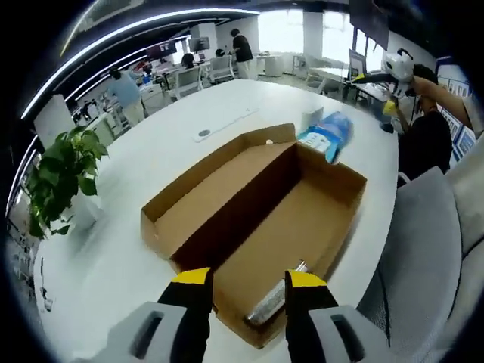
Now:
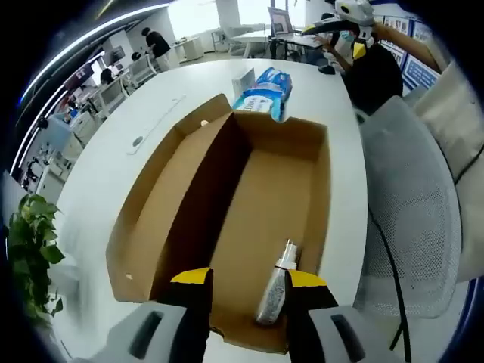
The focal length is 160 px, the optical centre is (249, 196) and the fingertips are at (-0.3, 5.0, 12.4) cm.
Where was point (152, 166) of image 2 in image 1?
[212, 160]
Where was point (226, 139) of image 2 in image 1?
[284, 162]
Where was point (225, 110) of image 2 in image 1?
[290, 139]
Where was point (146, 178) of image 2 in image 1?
[204, 167]
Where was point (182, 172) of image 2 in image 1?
[240, 175]
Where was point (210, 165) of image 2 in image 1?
[264, 178]
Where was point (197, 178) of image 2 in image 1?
[250, 185]
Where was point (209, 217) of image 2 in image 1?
[246, 220]
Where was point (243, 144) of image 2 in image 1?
[296, 171]
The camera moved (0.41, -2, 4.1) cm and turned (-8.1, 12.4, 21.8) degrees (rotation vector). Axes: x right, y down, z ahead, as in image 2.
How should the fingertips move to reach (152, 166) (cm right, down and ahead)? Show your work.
In image 1: (212, 160)
Lens distortion: too large to triangulate
Depth by eye ~ 27.0 cm
Right of the camera ~ -19.2 cm
Down from the camera ~ -6.0 cm
From the fingertips = (right, down, depth) - fingertips = (-19.2, -6.0, 27.0) - (-0.3, 5.0, 12.4) = (-18.9, -11.0, 14.6) cm
Would the fingertips close on that exact spot? no
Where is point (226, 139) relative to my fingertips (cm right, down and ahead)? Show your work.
In image 1: (284, 162)
Lens distortion: small
Without the rotation = (284, 162) rotated by (8.1, -12.4, -21.8) degrees = (231, 134)
Parallax in x = 231 - 226 = 5 px, too small to triangulate
Depth by eye ~ 23.4 cm
Right of the camera ~ -3.6 cm
Down from the camera ~ -8.9 cm
From the fingertips = (right, down, depth) - fingertips = (-3.6, -8.9, 23.4) - (-0.3, 5.0, 12.4) = (-3.3, -13.9, 11.0) cm
Would the fingertips close on that exact spot? no
